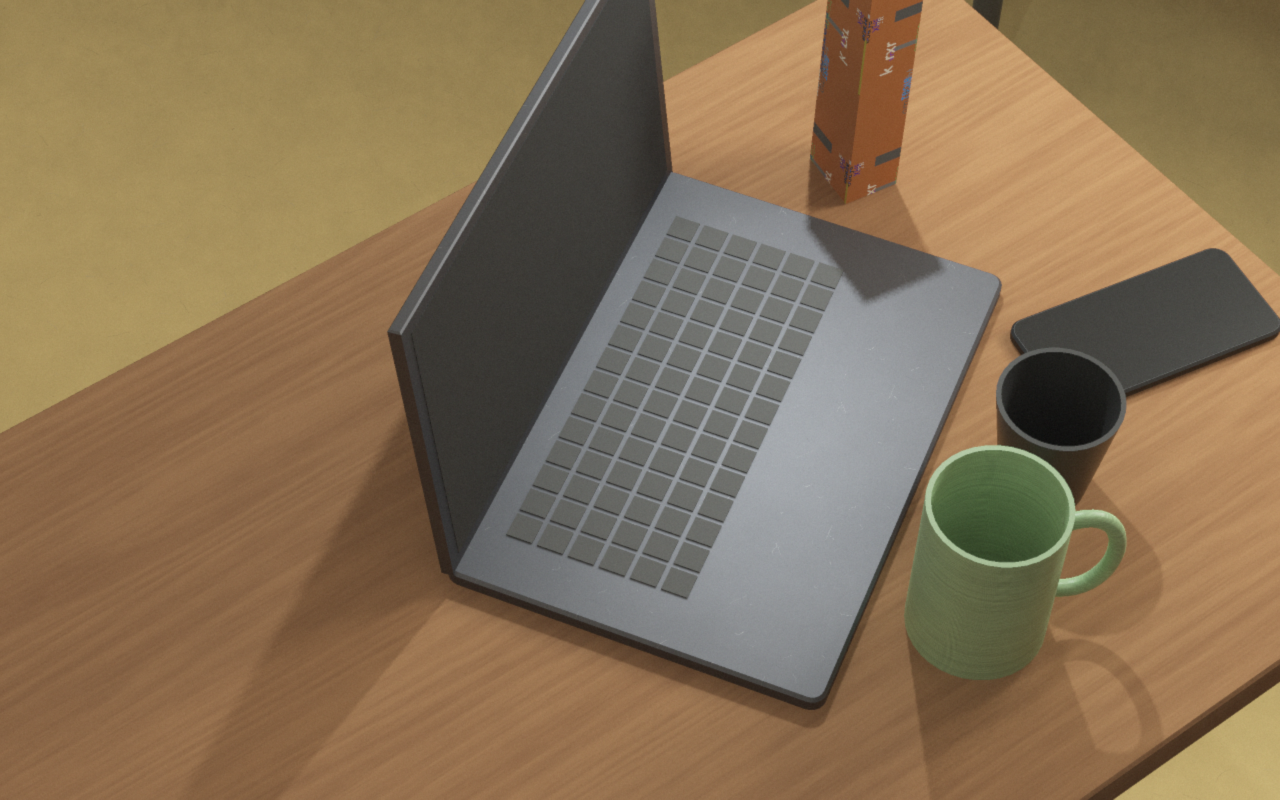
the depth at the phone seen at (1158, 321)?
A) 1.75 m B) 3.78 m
A)
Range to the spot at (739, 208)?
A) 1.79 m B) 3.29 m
A)
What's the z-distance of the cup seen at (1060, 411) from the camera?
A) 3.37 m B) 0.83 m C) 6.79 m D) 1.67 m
D)
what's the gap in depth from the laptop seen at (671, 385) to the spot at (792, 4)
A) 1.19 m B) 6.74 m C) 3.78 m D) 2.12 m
A)
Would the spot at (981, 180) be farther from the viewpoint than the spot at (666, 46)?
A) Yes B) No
B)
